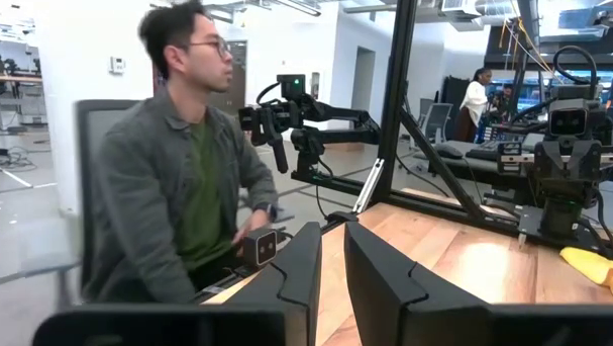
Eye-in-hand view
the depth at the person at pixel column 187, row 167, in feet? Digits only.
2.3
Which is the far one, the point at column 56, row 196 or the point at column 260, row 18?
point at column 260, row 18
depth from camera for the point at column 160, row 103
Give it in feet. Digits only.
2.4
Give me the difference in range between the point at column 232, row 28 and the point at column 199, row 77, the first being farther. Give it in feet. Digits only.
15.1
Compute the depth of the point at column 552, row 199 in camera coordinates. Give it in feet. Digits only.
2.0
